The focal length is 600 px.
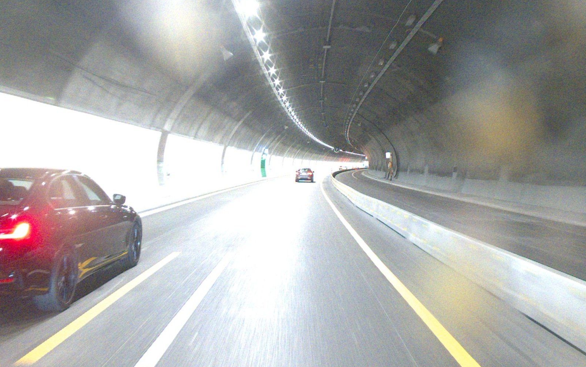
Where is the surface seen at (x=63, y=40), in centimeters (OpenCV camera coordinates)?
(-561, -334, 1459)

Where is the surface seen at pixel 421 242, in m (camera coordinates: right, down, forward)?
(2.52, 1.10, 11.67)

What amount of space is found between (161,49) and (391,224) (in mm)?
10501

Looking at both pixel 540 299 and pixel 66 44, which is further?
pixel 66 44

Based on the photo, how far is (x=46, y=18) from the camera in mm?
13435

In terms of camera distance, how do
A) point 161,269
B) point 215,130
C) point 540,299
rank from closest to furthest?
1. point 540,299
2. point 161,269
3. point 215,130

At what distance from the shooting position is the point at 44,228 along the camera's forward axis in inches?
229

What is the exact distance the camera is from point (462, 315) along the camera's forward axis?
6367 millimetres

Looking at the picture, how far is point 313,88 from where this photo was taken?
52.6 m

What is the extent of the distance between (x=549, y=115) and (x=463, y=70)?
5919 millimetres

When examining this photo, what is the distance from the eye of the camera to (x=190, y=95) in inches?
1160

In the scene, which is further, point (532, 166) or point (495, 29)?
point (532, 166)

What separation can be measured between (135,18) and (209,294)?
1205 centimetres

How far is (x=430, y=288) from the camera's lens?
7.68 m

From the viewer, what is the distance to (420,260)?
1003 cm

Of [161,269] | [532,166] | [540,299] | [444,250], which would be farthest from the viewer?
[532,166]

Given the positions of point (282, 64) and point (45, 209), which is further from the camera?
point (282, 64)

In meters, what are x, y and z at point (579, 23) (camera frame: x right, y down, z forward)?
(8.35, -4.42, 17.07)

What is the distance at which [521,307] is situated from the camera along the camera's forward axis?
258 inches

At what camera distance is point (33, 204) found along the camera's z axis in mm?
6110

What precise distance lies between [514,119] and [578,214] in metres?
8.14

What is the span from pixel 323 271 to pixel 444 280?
1.76 meters

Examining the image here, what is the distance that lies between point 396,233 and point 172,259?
245 inches
